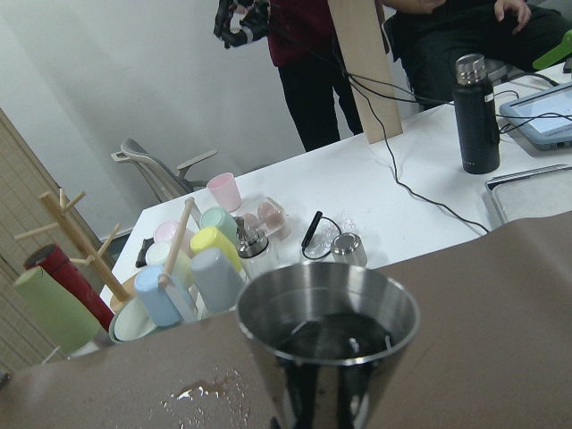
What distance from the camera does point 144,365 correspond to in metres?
0.63

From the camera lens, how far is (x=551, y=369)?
1.333 ft

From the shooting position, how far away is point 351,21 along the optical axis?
0.95 meters

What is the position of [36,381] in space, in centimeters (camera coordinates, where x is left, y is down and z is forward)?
(42.7, 28.0, 70.5)

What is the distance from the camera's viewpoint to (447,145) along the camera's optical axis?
102.5 cm

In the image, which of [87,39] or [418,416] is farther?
[87,39]

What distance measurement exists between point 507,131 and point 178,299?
0.81m

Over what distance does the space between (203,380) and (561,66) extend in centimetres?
118.4

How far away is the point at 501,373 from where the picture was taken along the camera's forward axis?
1.387 feet

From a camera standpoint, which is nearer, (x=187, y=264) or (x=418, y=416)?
(x=418, y=416)

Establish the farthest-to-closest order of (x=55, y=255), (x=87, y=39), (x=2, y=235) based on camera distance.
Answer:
(x=87, y=39)
(x=2, y=235)
(x=55, y=255)

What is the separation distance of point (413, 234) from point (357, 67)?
44.9cm

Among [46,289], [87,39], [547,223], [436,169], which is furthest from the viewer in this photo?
[87,39]

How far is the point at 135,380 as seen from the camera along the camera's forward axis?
61.6 centimetres

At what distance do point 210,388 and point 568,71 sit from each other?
114.2 centimetres

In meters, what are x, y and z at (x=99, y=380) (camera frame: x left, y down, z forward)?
(0.291, 0.255, 0.646)

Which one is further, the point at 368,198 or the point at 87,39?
the point at 87,39

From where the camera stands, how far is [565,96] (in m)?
0.94

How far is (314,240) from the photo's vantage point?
907 millimetres

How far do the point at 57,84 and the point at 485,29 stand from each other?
2071 mm

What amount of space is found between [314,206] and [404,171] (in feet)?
0.77

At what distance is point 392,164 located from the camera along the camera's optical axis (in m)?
1.05

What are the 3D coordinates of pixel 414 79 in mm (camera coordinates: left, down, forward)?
(-406, -439, 1323)
